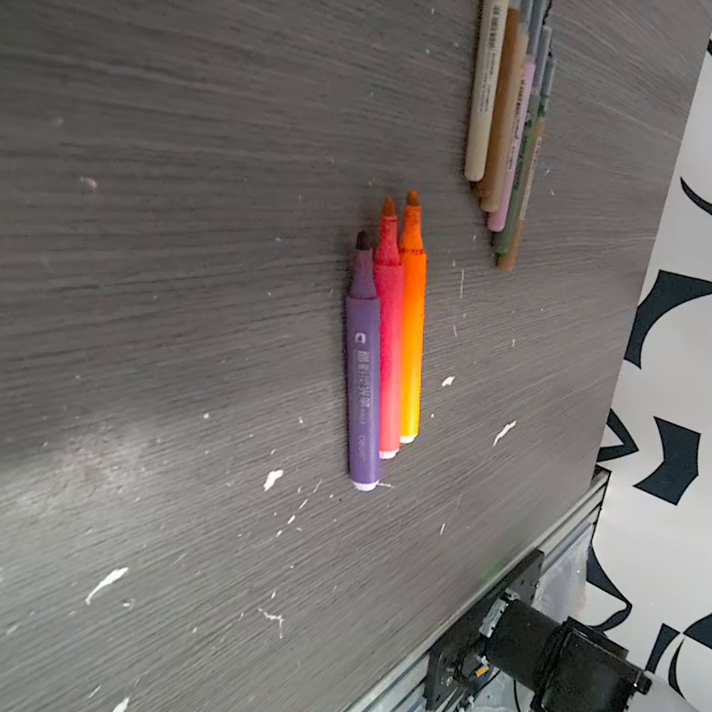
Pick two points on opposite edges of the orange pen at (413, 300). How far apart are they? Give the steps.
Physical size ≈ 11.7 cm
Edges: (412, 439), (414, 189)
Size in the image = √((414 − 412)² + (439 − 189)²) = 250 px
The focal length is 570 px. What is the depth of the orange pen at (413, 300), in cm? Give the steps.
Depth = focal length × physical size / size in the image = 570 × 11.7 / 250 = 26.7 cm
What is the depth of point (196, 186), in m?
0.184
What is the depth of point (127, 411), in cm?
18.9
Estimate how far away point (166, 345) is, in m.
0.193
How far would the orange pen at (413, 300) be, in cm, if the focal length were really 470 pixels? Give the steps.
Depth = focal length × physical size / size in the image = 470 × 11.7 / 250 = 22.0 cm
